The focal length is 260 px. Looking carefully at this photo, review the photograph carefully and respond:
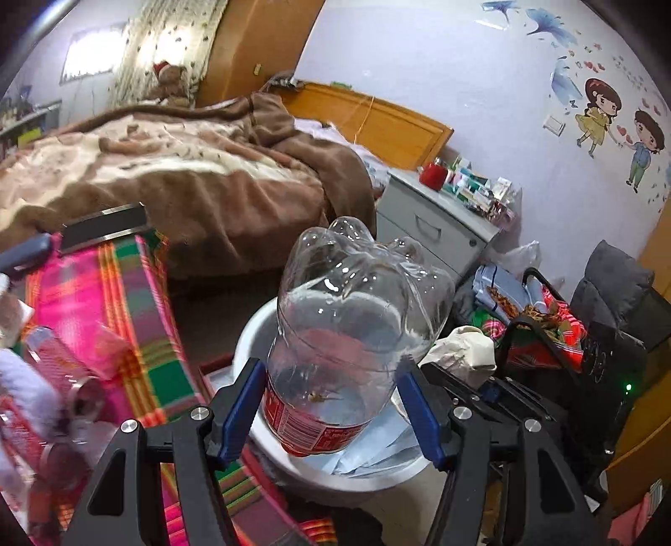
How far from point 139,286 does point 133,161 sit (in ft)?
2.144

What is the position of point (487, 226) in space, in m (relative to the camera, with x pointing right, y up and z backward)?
(0.480, 0.212, -0.681)

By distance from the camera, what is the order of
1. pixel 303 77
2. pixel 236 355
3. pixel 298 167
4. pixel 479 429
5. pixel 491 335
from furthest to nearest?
1. pixel 303 77
2. pixel 298 167
3. pixel 491 335
4. pixel 236 355
5. pixel 479 429

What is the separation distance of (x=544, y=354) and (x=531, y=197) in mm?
785

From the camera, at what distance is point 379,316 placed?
71 mm

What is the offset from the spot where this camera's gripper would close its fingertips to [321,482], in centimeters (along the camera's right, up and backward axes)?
(-0.8, -11.0, -3.1)

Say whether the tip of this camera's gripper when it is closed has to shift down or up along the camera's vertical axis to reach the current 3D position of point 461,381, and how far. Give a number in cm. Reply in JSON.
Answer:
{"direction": "down", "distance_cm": 2.6}

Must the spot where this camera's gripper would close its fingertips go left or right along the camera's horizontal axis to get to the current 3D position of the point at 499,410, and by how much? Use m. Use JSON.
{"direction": "right", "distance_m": 0.128}

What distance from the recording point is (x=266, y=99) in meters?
1.176

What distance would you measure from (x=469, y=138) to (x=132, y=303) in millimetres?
1292

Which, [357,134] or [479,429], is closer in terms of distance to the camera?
[479,429]

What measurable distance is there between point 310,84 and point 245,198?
1376 mm

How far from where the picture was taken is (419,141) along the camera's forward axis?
981 millimetres

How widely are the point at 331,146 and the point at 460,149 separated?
63.3cm

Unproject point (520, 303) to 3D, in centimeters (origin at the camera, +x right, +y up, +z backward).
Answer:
(52.0, -2.5, -57.7)

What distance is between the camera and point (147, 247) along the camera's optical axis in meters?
0.285

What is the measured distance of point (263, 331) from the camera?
260 mm

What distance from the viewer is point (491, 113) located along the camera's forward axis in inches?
30.36

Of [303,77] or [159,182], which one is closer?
[159,182]

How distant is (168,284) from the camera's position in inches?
19.82

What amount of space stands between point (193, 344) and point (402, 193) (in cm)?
74.9

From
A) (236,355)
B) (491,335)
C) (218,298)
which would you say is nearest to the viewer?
(236,355)

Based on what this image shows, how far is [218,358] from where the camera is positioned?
450 millimetres

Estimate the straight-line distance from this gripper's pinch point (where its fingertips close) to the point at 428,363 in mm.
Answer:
84

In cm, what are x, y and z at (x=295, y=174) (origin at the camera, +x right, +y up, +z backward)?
(-11.7, 37.4, -74.1)

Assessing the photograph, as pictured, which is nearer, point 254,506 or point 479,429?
point 479,429

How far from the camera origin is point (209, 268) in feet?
1.850
